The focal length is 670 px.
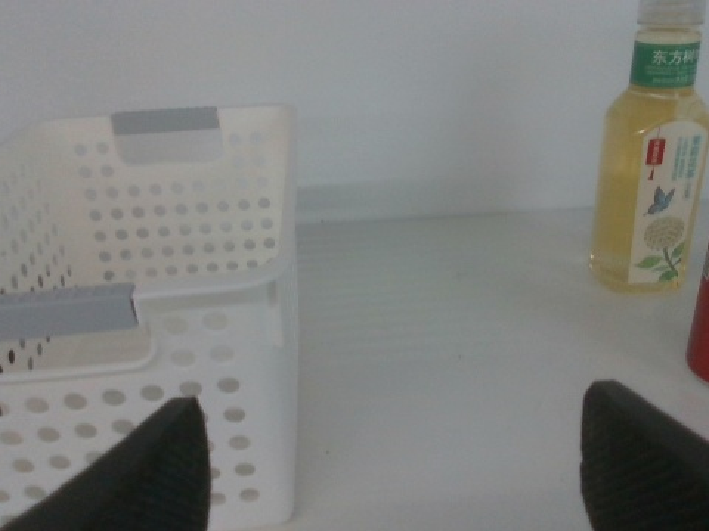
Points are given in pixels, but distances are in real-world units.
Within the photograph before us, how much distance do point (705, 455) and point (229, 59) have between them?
548 mm

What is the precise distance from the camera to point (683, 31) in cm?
40.9

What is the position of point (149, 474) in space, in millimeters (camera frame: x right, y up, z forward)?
(-28, -29, 93)

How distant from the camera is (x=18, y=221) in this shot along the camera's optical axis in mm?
424

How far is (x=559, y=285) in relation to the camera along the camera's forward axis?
505 millimetres

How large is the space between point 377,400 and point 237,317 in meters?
0.165

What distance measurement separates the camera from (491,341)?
44.3 cm

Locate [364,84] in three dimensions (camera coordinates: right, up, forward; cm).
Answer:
(0.8, 15.9, 58.8)

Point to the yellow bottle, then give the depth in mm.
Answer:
[659,162], 433 mm

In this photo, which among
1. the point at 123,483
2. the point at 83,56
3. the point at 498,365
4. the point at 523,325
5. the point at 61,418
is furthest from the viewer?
the point at 83,56

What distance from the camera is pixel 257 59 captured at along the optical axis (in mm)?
576

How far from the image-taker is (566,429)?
0.363 meters

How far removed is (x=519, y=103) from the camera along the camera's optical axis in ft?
1.963

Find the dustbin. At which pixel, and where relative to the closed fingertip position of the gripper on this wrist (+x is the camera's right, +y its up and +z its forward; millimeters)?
(201, 252), offset (-120, 40, 377)

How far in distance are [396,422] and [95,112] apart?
0.392 m

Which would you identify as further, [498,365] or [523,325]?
[523,325]

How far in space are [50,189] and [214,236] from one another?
11.6cm

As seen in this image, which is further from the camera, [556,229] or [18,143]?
[556,229]

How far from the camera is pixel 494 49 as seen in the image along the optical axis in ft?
1.892
